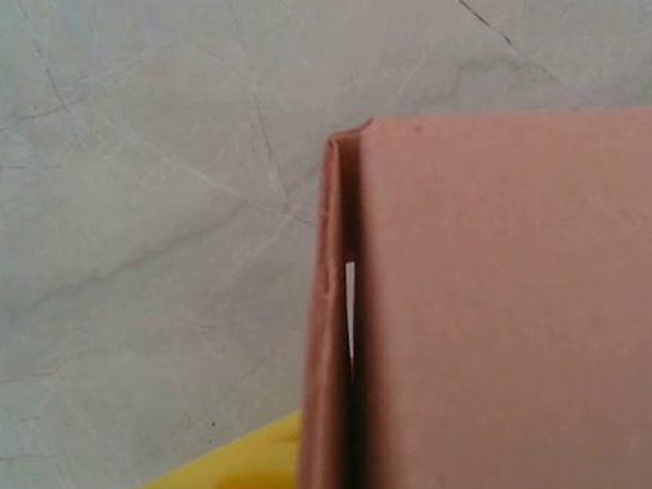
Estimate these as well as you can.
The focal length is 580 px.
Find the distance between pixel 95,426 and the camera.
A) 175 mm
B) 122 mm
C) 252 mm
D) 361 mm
B)

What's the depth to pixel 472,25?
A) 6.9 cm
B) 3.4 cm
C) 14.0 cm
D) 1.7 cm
C)

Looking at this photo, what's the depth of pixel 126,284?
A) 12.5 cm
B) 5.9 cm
A)

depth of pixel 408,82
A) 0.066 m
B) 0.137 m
B)

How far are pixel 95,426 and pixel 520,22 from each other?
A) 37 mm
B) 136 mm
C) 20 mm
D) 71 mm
B)

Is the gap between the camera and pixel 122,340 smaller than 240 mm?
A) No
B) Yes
B)

